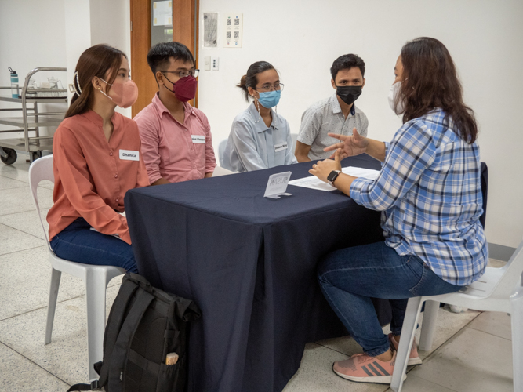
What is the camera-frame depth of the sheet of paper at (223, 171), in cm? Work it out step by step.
Opposite edges: (211, 175), (235, 172)
True size parallel to the image plane: about 13.9 cm
Apparent size = sqrt((235 - 211)^2 + (175 - 172)^2) = 24 px
Focal length: about 460 px
Depth = focal length * true size / apparent size = 460 * 13.9 / 24 = 266.4 cm
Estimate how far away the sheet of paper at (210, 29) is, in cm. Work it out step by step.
Opposite edges: (210, 12), (210, 47)
True size parallel to the image plane: about 36.1 cm
Apparent size = 47 - 12 = 35 px
Depth = focal length * true size / apparent size = 460 * 36.1 / 35 = 474.5 cm
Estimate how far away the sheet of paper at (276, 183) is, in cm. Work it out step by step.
Opposite edges: (264, 193), (292, 193)
True size parallel to the image plane: about 9.3 cm
Apparent size = 292 - 264 = 28 px
Depth = focal length * true size / apparent size = 460 * 9.3 / 28 = 152.8 cm
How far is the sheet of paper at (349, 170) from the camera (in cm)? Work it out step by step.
Opposite edges: (288, 184), (379, 172)
True size parallel to the image plane: about 37.1 cm
Apparent size = sqrt((379 - 288)^2 + (184 - 172)^2) = 92 px
Depth = focal length * true size / apparent size = 460 * 37.1 / 92 = 185.5 cm
